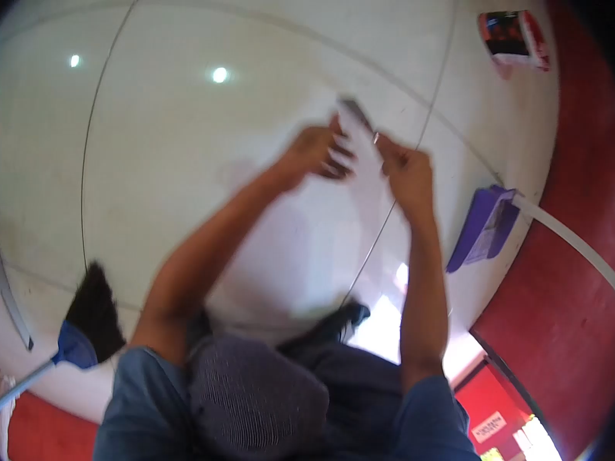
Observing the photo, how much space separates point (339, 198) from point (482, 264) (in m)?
0.77

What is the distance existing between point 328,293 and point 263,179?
13.96 inches

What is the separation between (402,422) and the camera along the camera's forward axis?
0.23 metres

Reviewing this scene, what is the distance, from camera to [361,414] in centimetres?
31.4

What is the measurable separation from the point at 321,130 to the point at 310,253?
0.856 feet

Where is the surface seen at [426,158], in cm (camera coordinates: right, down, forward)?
(15.7, -9.4, 27.2)

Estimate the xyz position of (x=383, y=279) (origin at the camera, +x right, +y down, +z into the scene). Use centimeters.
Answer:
(19.1, 12.2, 56.4)

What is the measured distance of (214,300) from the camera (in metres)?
0.46

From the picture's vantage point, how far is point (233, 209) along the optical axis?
282 mm

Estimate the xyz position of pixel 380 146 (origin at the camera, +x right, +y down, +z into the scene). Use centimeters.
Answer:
(10.4, -11.8, 30.6)

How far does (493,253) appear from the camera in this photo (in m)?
0.77

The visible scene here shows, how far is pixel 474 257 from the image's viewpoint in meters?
0.71

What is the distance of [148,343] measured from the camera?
19.8cm

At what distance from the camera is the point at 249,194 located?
0.28 meters

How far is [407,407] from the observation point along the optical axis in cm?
23.5
